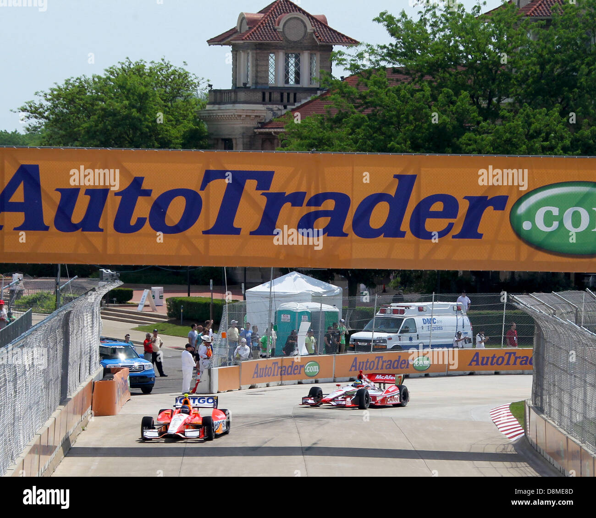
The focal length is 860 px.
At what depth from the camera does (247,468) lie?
1387cm

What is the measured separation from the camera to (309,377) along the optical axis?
2831 centimetres

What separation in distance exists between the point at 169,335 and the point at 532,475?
93.8ft

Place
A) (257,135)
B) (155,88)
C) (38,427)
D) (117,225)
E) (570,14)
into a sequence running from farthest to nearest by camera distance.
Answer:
(155,88), (257,135), (570,14), (117,225), (38,427)

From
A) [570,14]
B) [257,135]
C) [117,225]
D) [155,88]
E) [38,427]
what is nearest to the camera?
[38,427]

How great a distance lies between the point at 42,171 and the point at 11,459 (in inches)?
255

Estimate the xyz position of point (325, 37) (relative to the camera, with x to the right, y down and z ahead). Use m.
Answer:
(1.96, -15.66, 60.97)

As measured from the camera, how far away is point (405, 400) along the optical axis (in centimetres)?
2208

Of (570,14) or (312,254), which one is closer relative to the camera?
(312,254)

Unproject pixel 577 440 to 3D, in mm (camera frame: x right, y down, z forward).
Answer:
(4233, 2747, 13070)

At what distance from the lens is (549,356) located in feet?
51.6

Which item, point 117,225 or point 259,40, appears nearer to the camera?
point 117,225

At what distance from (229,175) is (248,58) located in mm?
47043

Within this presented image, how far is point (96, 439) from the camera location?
16.5 meters

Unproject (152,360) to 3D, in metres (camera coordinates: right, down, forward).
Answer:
(-4.81, 3.34, 28.50)

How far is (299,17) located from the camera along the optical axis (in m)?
60.1

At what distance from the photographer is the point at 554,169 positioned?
51.3ft

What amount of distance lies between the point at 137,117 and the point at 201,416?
49553mm

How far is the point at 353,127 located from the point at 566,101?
11.0 metres

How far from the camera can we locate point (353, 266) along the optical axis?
15758mm

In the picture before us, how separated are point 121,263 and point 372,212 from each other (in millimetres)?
4639

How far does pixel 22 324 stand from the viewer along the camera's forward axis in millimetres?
12930

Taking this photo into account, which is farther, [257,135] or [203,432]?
[257,135]
